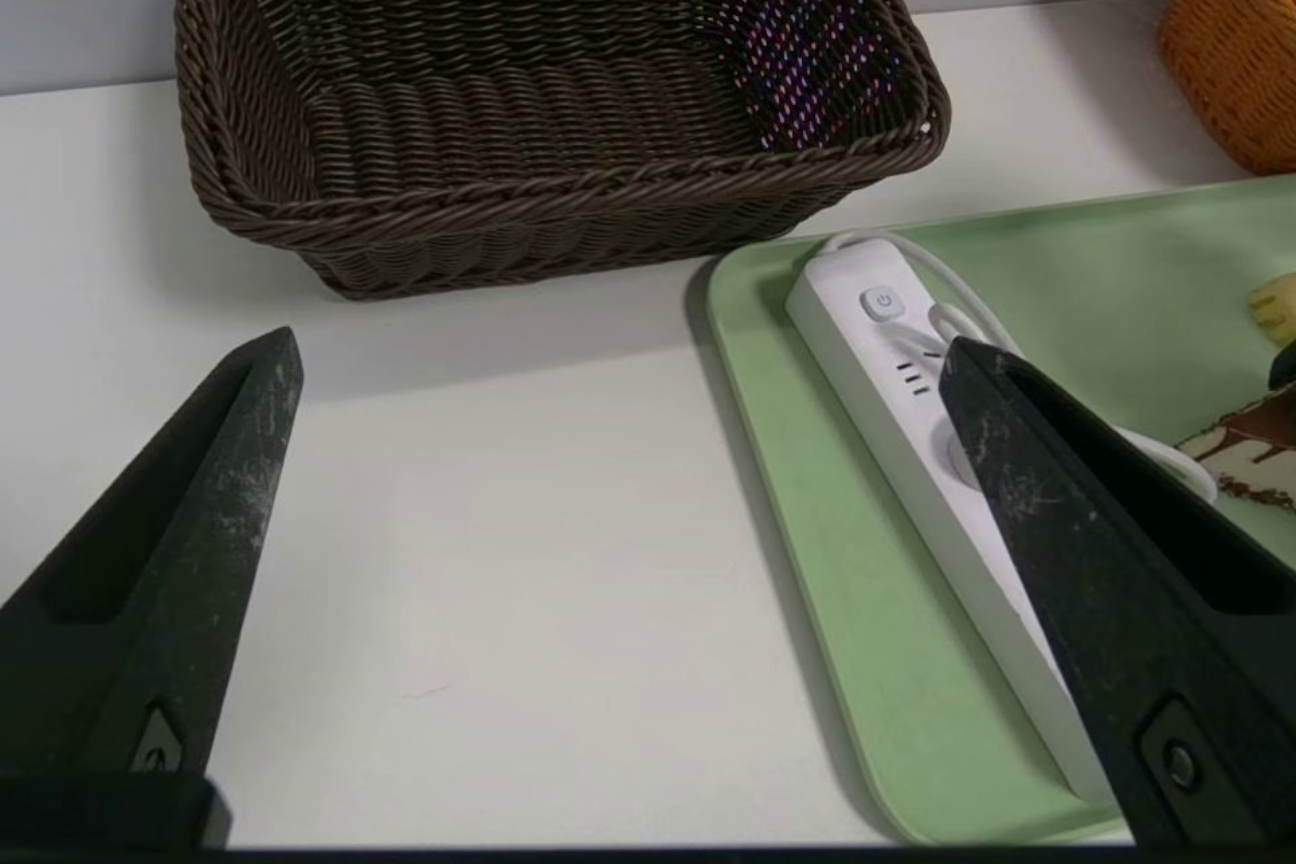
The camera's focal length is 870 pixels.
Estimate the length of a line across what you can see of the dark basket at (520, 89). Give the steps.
True size ≈ 29.9 cm
Edge pixels: (180, 97), (946, 97)
Apparent size = 946 - 180 = 766 px
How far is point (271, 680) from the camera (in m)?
0.319
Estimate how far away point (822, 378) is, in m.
0.394
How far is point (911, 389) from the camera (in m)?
0.358
